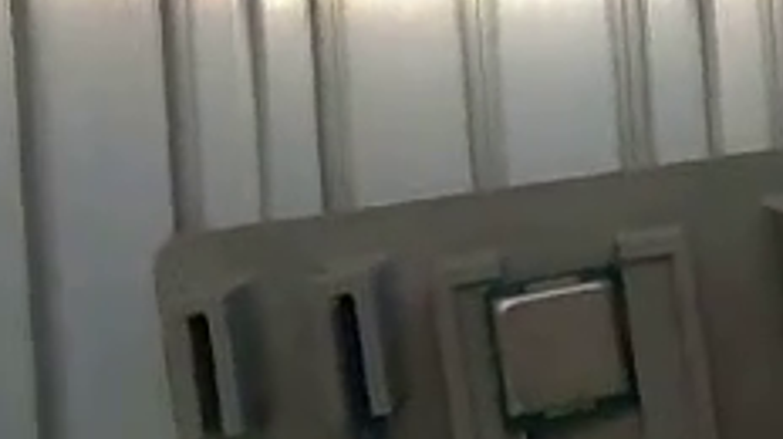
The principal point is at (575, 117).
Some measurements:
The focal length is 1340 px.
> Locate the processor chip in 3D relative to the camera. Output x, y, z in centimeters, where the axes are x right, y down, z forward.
(-0.5, 5.6, 33.7)
